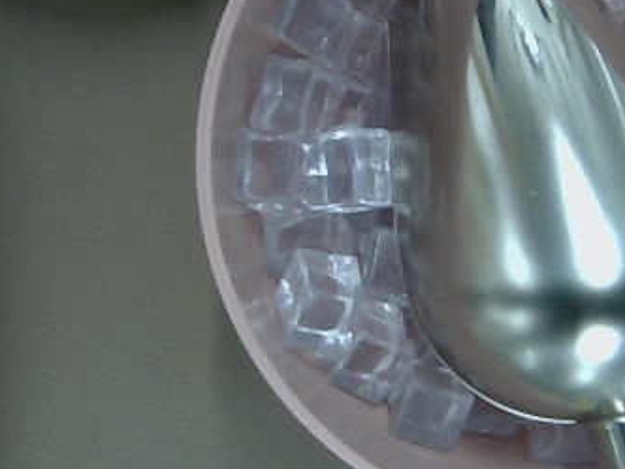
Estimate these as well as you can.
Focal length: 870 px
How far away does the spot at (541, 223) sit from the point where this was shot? roughly 9.2 in
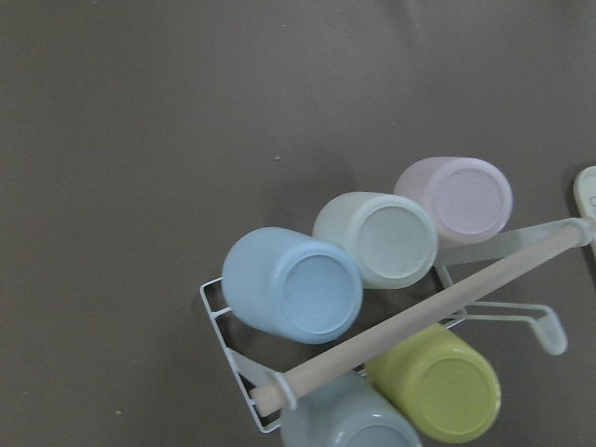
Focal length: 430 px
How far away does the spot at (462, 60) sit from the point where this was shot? roughly 20.2 in
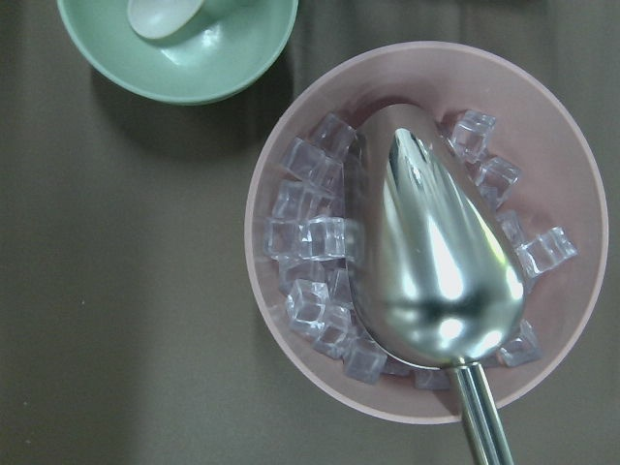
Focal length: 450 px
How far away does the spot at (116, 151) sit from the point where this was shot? roughly 12.0 in
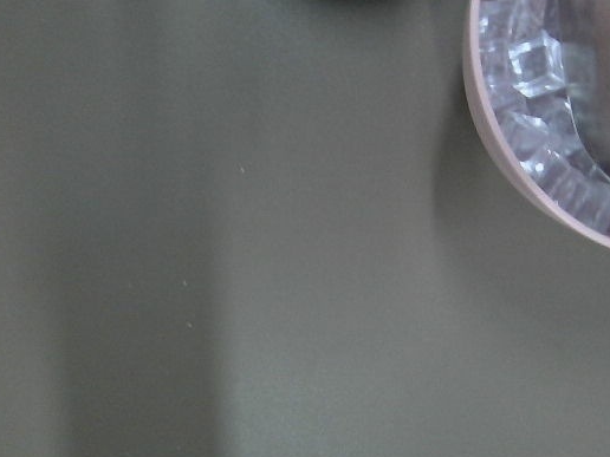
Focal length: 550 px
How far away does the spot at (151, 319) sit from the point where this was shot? roughly 12.9 in
